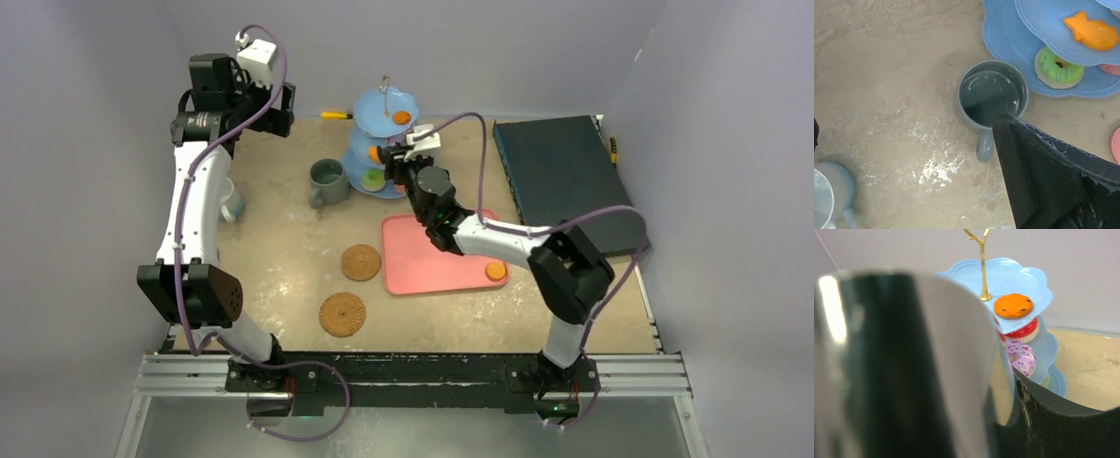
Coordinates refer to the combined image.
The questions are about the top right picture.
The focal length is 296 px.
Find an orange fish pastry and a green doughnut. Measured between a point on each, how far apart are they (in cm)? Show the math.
Orange fish pastry: pixel (1091, 31), depth ~ 34.4 cm
Green doughnut: pixel (1057, 67), depth ~ 41.1 cm
Offset across the image ~ 4.3 cm
Depth offset = 41.1 - 34.4 = 6.7 cm
Total distance = sqrt(offset across the image**2 + depth offset**2) = sqrt(4.3**2 + 6.7**2) = 8.0 cm
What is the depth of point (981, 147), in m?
0.373
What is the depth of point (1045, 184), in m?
0.092
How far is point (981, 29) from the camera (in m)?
0.479
